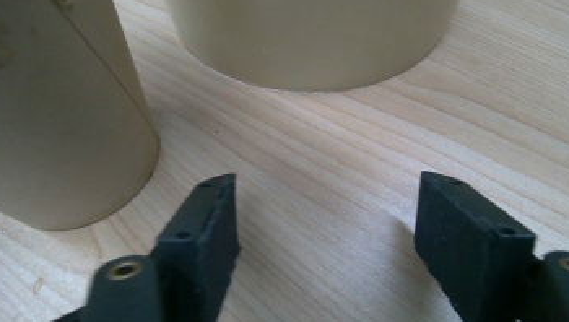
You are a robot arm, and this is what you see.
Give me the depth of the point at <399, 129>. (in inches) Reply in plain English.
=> In camera coordinates, the point at <399, 129> has a depth of 5.1 inches.
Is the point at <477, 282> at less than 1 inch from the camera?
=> no
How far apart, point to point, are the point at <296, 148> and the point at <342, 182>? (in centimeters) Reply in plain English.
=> The distance of the point at <296, 148> from the point at <342, 182> is about 2.1 centimeters.
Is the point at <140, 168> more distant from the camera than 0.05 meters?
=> yes
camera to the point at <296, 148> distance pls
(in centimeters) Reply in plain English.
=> Measured from the camera, the point at <296, 148> is 12.6 centimeters away.
